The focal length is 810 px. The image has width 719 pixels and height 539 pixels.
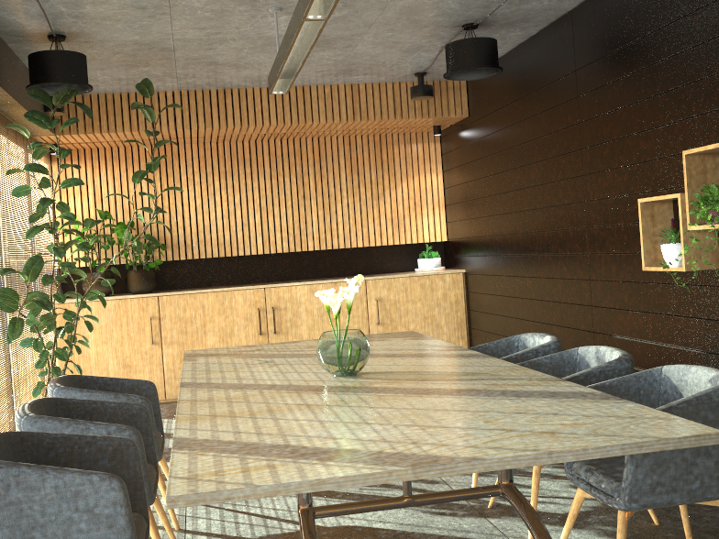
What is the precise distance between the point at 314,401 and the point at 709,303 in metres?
2.97

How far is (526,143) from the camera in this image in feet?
26.1

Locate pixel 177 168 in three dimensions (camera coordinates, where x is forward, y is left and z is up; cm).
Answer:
(994, 225, 125)

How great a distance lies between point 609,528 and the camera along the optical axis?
4.50 meters

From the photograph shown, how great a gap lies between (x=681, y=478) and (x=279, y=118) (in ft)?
21.3

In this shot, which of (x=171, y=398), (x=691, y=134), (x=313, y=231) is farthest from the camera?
(x=313, y=231)

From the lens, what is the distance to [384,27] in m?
6.97

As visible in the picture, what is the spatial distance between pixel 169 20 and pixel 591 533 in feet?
15.4

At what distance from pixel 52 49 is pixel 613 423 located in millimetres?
5723

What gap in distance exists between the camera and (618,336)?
654 centimetres

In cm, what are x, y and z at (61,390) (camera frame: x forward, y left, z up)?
(476, 176, -72)

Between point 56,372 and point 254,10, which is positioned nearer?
point 254,10

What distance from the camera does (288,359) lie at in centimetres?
528

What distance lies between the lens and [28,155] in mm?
8352

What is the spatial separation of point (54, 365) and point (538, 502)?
183 inches

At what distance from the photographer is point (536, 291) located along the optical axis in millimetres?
8018

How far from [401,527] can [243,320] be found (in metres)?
5.15

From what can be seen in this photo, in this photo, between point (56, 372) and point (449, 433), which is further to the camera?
point (56, 372)

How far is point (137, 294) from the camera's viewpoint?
9326 millimetres

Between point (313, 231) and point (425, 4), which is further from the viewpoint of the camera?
point (313, 231)

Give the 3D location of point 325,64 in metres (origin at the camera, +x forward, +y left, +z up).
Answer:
(8.16, 0.35, 2.06)

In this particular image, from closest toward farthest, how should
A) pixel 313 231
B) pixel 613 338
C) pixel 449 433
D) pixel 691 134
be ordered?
1. pixel 449 433
2. pixel 691 134
3. pixel 613 338
4. pixel 313 231

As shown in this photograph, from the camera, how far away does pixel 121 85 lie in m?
8.37
